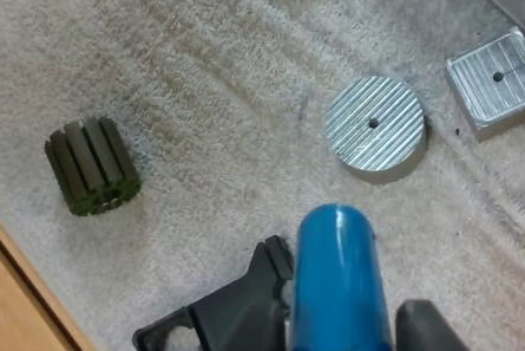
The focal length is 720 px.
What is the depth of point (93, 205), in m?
0.391
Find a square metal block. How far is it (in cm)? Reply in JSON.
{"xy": [499, 83], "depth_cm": 34.7}
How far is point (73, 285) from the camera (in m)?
0.405
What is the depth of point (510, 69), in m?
0.348
